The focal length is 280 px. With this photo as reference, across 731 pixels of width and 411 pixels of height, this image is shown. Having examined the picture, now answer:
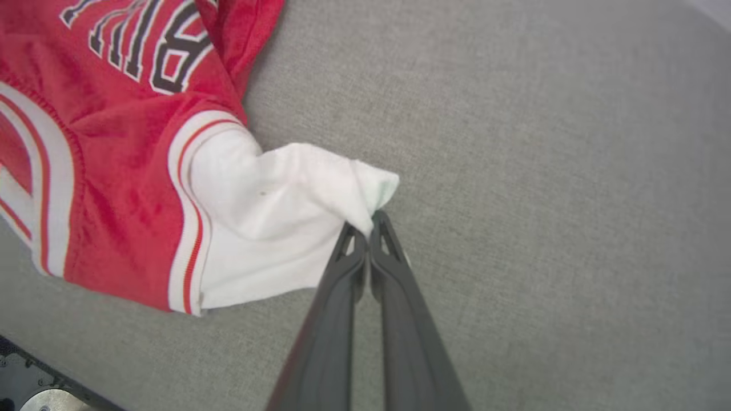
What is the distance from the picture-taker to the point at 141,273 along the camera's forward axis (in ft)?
0.48

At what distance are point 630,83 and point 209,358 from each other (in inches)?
13.41

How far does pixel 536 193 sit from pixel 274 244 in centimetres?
15.6

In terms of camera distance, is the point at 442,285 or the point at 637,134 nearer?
the point at 442,285

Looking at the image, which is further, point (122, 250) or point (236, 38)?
point (236, 38)

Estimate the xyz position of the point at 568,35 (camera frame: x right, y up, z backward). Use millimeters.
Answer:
(159, 128, -210)

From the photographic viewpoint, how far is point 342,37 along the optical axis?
0.620 feet

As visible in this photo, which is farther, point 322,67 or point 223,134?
point 322,67

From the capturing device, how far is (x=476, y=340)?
15.2 centimetres

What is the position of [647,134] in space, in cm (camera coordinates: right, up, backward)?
(20.4, 4.7, -19.2)

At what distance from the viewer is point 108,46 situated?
0.16m

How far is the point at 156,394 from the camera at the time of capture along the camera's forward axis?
15.2cm

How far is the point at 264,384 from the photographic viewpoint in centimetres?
14.5

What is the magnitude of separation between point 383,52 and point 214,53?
10.4cm

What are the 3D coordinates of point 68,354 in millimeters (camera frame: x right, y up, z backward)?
(-175, -92, -155)

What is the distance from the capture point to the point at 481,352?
15.1cm

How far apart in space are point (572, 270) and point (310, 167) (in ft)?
0.53

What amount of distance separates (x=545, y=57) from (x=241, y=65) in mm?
211

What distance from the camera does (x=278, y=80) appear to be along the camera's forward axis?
177 millimetres

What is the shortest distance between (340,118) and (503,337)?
6.26 inches

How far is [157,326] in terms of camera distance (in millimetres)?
152
